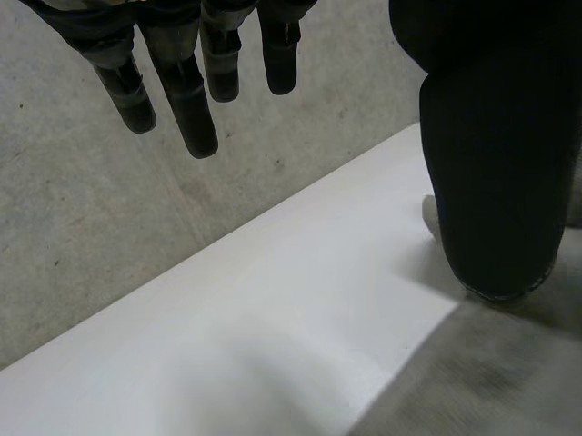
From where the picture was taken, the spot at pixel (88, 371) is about 0.428 metres away.
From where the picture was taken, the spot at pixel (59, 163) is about 0.523 metres away.
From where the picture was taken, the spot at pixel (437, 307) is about 0.324 metres away.
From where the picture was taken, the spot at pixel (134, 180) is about 0.582 metres away.
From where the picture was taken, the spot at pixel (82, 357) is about 0.462 metres away.
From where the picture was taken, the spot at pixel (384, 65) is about 0.868 metres away.
